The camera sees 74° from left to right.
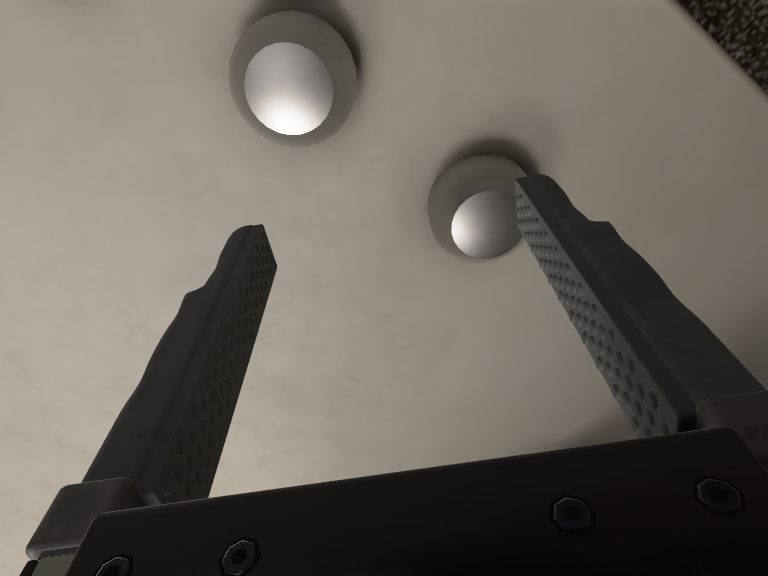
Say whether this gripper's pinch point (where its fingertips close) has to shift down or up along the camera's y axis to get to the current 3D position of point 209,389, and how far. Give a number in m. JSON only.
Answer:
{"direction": "down", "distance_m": 0.042}

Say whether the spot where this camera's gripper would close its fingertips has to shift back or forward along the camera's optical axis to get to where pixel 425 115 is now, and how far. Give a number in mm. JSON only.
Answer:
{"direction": "forward", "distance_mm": 234}

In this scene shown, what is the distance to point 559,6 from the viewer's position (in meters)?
0.36

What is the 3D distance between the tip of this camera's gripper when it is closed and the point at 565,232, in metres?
0.06

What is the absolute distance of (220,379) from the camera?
111 millimetres

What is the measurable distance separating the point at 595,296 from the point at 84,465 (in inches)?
26.80

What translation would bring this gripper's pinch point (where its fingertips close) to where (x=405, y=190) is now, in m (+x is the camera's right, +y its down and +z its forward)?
(0.016, -0.062, 0.267)

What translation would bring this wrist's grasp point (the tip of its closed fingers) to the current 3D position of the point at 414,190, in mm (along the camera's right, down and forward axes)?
(24, -62, 267)

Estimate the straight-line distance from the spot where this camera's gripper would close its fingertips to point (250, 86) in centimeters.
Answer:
23.0

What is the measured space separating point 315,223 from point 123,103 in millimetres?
173

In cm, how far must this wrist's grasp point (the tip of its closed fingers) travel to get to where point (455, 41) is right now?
26.6

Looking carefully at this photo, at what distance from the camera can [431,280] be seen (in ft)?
1.58

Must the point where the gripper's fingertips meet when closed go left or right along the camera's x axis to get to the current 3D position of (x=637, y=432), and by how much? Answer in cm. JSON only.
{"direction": "right", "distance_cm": 4.3}

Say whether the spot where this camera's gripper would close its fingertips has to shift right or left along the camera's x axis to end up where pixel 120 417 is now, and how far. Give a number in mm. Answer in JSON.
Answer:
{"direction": "left", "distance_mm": 52}

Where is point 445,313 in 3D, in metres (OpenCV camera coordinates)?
(0.061, 0.025, 0.504)

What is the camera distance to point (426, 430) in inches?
23.36

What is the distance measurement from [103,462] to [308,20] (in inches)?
12.87

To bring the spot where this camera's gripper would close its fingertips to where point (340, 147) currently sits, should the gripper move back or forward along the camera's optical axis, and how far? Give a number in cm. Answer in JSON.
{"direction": "forward", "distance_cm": 24.6}

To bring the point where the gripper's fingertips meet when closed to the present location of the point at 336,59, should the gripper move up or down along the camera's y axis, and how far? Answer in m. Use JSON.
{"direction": "up", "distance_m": 0.134}

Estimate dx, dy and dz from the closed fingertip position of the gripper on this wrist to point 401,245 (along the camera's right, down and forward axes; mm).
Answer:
(14, -18, 295)
